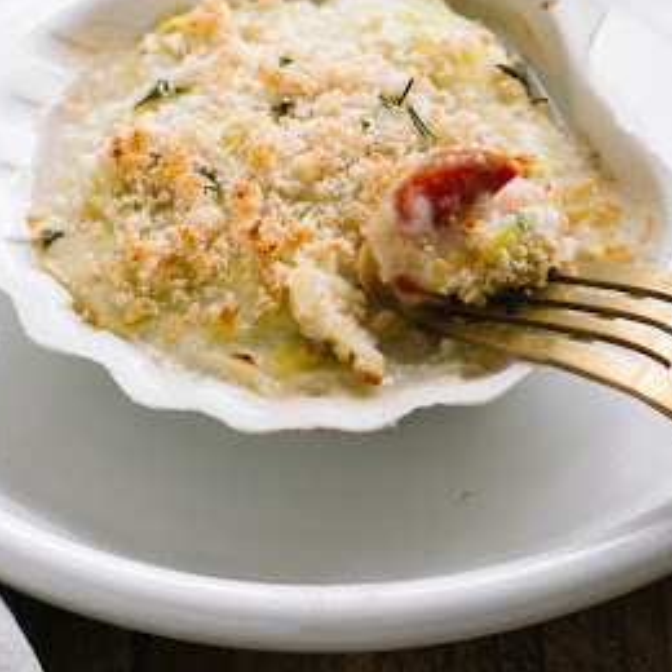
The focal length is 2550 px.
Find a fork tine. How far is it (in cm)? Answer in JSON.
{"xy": [549, 350], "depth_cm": 43.7}
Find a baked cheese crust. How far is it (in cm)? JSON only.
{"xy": [293, 179], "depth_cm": 46.0}
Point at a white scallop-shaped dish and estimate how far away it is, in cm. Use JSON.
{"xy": [133, 11], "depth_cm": 49.5}
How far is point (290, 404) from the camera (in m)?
0.435
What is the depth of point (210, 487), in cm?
44.6
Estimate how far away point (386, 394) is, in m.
0.438
